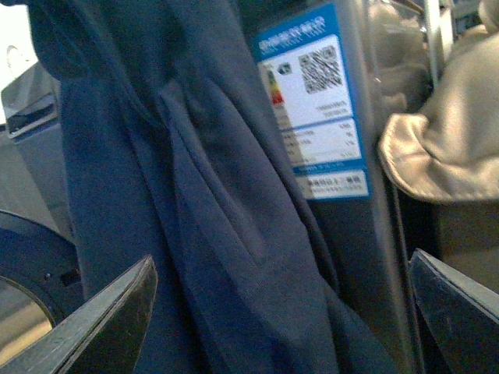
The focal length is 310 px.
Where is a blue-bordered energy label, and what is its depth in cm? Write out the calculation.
Location: (316, 108)
Opposite edges: (291, 18), (331, 199)
Apparent size = √((331 - 291)² + (199 - 18)²) = 185 px
Actual size ≈ 13.3 cm
Distance = focal length · actual size / apparent size = 310 · 13.3 / 185 = 22.3 cm
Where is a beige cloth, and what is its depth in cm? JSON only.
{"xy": [444, 140], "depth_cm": 19.9}
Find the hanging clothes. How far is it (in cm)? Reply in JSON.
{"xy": [211, 234], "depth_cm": 15.7}
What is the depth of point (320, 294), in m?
0.168
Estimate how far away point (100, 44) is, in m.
0.174
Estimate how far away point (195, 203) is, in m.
0.164
